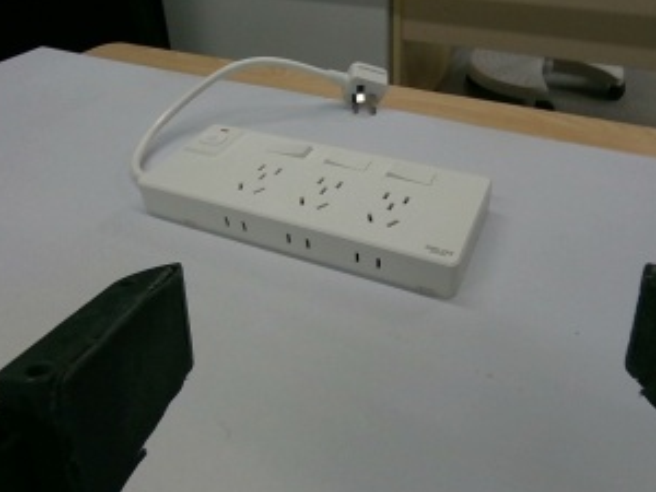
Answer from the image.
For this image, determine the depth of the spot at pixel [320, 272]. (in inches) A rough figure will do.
11
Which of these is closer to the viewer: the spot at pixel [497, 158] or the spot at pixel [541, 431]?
spot at pixel [541, 431]
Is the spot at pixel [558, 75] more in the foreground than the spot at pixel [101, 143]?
no
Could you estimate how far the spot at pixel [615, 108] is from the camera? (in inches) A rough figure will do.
68
